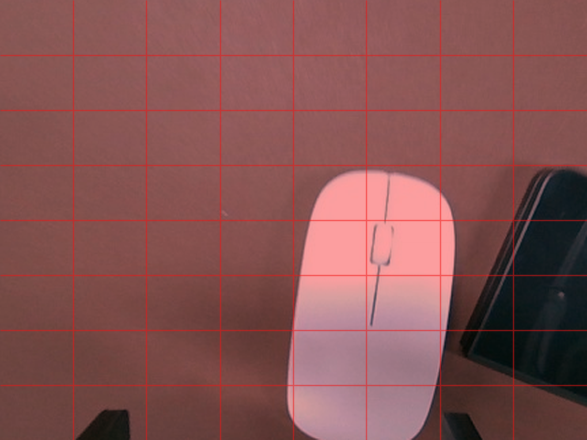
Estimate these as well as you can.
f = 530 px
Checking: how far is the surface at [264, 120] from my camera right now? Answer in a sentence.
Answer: Measured from the camera, the surface at [264, 120] is 22.0 centimeters away.
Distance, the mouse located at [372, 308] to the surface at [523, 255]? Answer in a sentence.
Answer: The actual distance between the mouse located at [372, 308] and the surface at [523, 255] is close to 6.3 centimeters.
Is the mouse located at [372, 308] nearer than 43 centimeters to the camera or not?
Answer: Yes.
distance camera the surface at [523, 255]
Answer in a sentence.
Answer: The surface at [523, 255] appears at a camera distance of 20.0 centimeters.
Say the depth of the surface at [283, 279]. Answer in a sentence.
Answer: The camera sees the surface at [283, 279] at a depth of 22.6 centimeters.
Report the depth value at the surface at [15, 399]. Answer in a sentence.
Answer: Looking through the camera, the surface at [15, 399] is about 24.1 centimeters away.
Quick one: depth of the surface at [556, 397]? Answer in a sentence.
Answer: The image puts the surface at [556, 397] at a depth of 21.8 centimeters.
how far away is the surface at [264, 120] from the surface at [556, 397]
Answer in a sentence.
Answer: distance from the surface at [556, 397] to the surface at [264, 120] is roughly 17.1 centimeters
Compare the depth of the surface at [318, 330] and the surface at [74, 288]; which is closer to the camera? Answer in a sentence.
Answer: Between the surface at [318, 330] and the surface at [74, 288], the one that comes first in depth is the surface at [318, 330].
